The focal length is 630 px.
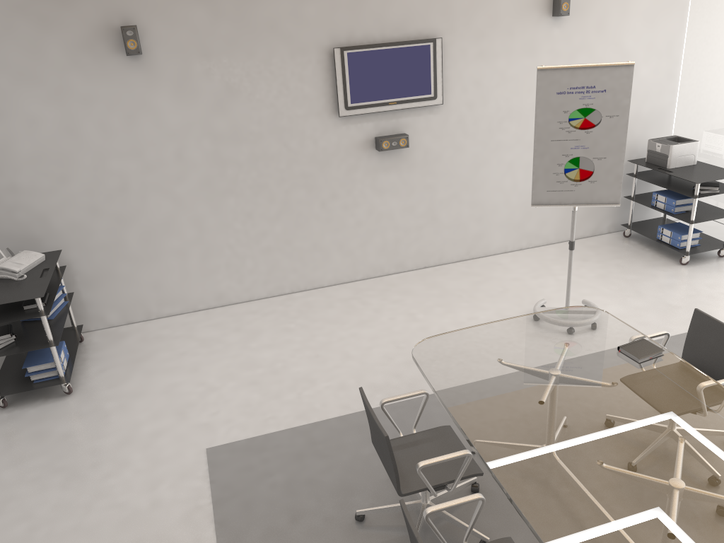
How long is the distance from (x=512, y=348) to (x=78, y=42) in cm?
400

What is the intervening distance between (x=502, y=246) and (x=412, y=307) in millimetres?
1554

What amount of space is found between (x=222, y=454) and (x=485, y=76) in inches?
163

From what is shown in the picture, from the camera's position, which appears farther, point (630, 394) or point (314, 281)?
point (314, 281)

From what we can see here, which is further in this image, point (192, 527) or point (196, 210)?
point (196, 210)

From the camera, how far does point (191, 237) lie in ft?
18.7

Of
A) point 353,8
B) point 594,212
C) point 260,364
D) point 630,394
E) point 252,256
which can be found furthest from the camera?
point 594,212

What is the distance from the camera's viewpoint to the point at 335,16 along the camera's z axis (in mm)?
5359

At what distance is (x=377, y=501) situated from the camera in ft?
11.8

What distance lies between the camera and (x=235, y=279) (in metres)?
5.98

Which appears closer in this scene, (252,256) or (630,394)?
(630,394)

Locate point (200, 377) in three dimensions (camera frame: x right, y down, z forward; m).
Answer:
(-1.27, 0.83, 4.92)

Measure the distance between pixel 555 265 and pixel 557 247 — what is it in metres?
0.49

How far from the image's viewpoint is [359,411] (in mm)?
4365

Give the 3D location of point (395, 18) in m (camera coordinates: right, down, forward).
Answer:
(0.30, -2.22, 5.51)

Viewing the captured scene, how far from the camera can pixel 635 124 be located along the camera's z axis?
6.65 m

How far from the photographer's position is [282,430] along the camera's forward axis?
423 centimetres

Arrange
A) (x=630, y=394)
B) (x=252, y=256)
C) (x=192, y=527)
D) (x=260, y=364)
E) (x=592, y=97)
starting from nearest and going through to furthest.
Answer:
(x=630, y=394) < (x=192, y=527) < (x=592, y=97) < (x=260, y=364) < (x=252, y=256)

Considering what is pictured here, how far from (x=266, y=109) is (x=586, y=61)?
10.5 feet

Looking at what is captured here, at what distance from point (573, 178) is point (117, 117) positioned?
145 inches

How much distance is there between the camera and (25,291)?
14.9 ft

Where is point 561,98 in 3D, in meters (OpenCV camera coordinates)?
(1.46, -1.26, 4.59)

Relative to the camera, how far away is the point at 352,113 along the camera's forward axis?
5.66 m
